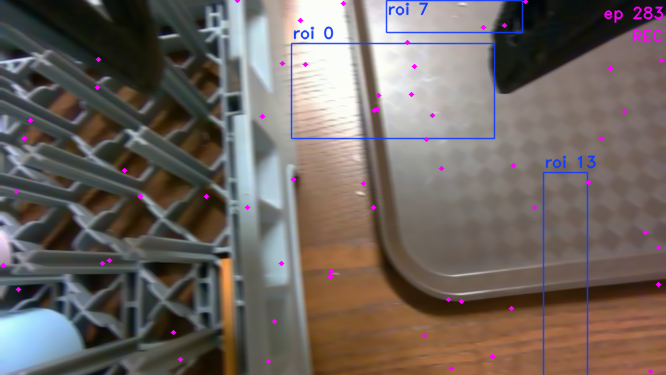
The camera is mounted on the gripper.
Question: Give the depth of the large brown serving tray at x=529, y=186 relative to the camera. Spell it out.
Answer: nine inches

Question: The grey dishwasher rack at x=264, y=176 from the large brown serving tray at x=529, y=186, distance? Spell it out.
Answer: seven inches

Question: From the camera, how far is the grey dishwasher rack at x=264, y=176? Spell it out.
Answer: seven inches

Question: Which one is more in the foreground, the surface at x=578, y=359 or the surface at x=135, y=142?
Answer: the surface at x=135, y=142

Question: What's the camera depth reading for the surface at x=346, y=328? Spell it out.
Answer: nine inches

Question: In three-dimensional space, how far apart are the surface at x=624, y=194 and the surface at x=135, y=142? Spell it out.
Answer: twelve inches

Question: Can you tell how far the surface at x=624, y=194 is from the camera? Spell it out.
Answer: nine inches

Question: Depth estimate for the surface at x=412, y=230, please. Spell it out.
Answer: nine inches

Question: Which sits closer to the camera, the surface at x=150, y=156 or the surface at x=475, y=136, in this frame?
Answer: the surface at x=150, y=156

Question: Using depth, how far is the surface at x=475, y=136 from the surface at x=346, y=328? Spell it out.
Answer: six inches

